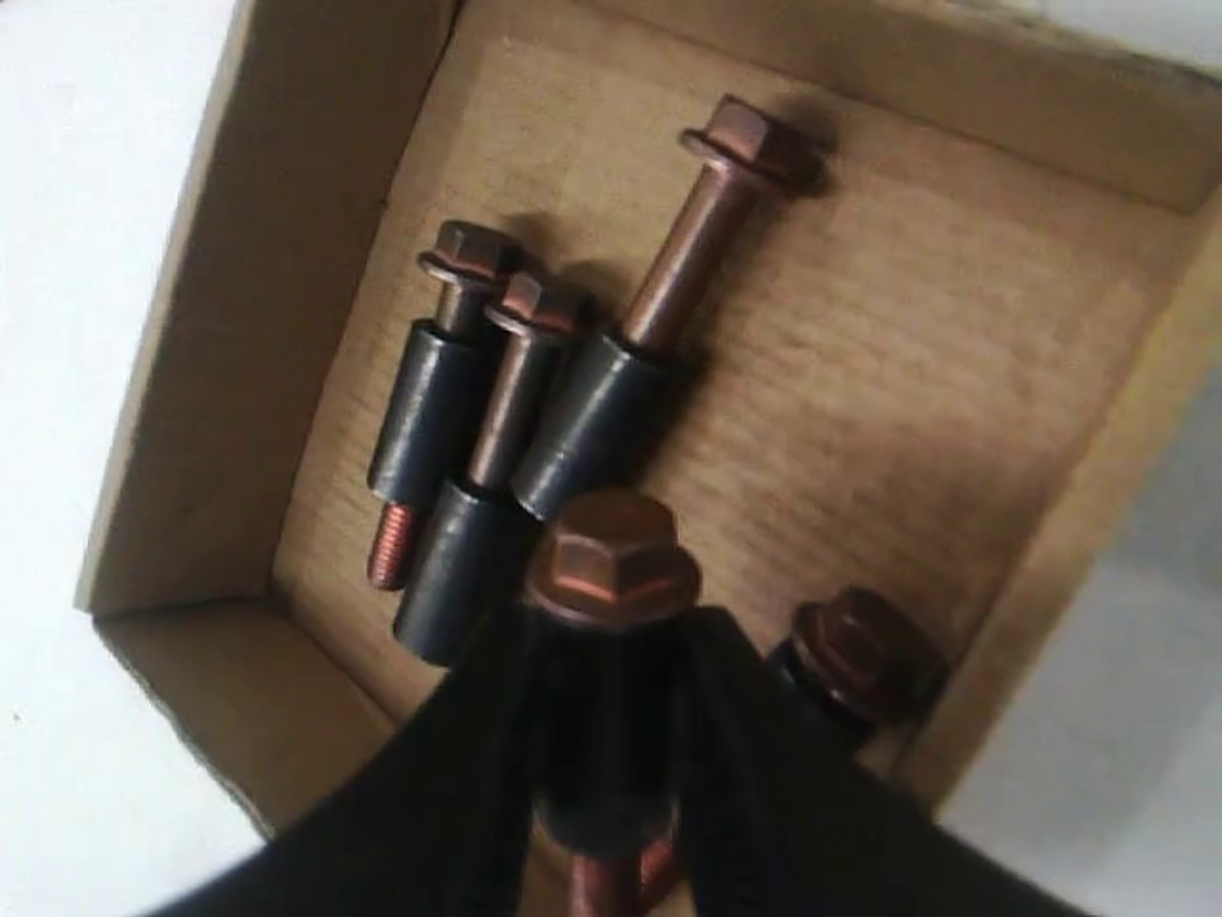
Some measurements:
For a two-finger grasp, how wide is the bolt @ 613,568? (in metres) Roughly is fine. about 0.02 metres
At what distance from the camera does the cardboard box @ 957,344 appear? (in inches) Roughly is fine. about 5 inches
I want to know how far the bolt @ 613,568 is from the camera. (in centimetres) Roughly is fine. about 10 centimetres
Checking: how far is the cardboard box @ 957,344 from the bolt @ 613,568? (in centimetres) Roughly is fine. about 7 centimetres
